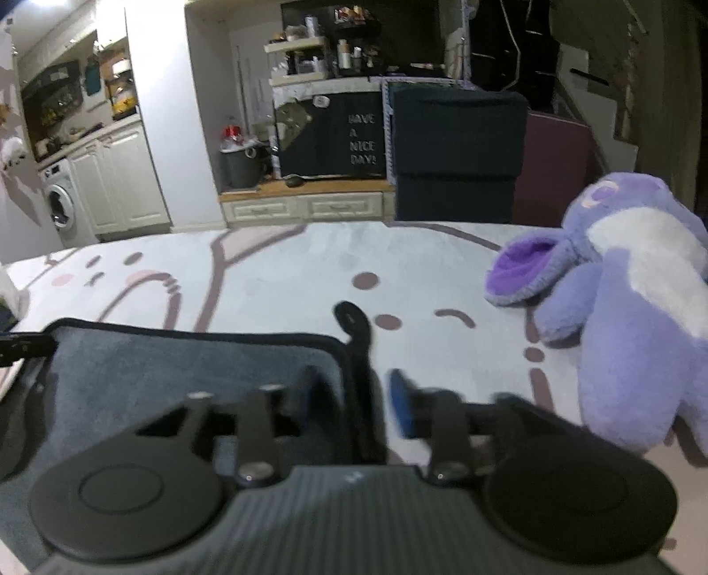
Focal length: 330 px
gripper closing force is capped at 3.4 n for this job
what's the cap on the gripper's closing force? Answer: it's capped at 3.4 n.
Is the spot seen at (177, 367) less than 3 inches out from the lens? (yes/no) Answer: no
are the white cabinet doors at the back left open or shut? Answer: they're shut
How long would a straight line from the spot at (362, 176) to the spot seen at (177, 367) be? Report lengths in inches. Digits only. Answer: 69.7
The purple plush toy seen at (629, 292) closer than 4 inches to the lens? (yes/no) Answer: no
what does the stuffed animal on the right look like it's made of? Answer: it looks like soft, fuzzy plush fabric.
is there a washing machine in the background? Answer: yes, there's a white front-loading one over on the left.
